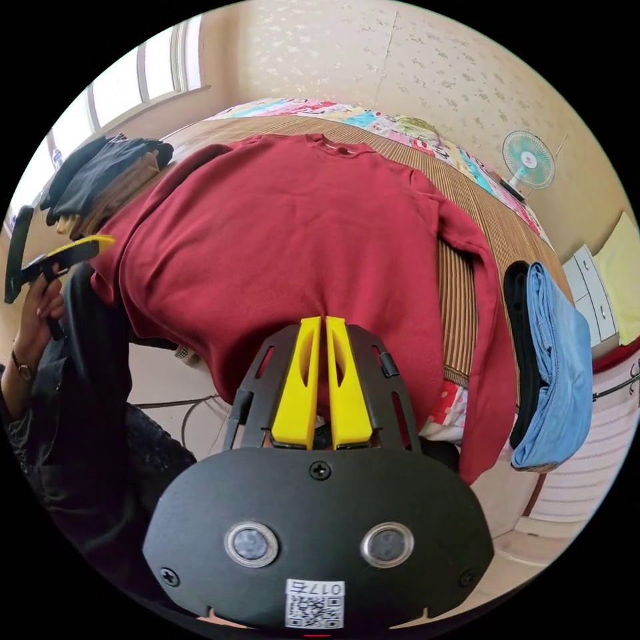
point column 401, row 347 depth estimate ... 17.1cm
point column 441, row 413 vs point column 455, row 195 nearer ... point column 441, row 413
point column 279, row 385 camera distance ... 7.6cm
point column 295, row 205 depth (from camera) ... 24.0cm
